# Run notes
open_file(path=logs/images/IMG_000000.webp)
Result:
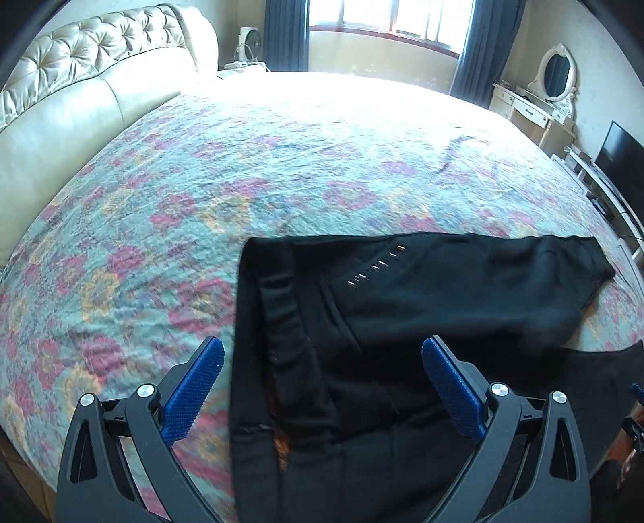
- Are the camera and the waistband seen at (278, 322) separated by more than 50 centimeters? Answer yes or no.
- No.
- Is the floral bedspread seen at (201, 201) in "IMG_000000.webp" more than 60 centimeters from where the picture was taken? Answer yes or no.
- No.
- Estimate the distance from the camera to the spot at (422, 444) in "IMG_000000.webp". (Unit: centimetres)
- Around 15.2 centimeters.
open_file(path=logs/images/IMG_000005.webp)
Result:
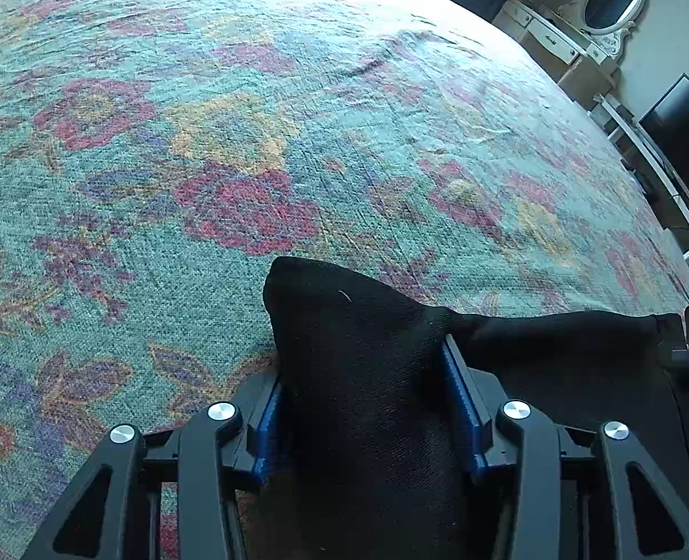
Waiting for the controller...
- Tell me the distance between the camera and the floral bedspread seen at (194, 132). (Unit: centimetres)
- Around 16.4 centimeters.
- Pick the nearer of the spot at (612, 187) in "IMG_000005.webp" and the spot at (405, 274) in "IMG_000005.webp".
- The spot at (405, 274) in "IMG_000005.webp".
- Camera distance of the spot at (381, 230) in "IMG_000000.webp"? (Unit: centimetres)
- Around 29.6 centimeters.
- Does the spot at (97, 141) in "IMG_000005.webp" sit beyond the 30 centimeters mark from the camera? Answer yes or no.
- No.
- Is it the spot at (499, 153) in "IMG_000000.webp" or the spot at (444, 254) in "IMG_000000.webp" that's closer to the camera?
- The spot at (444, 254) in "IMG_000000.webp".
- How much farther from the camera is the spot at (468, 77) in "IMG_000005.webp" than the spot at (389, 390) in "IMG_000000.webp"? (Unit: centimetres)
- 24.4 centimeters.
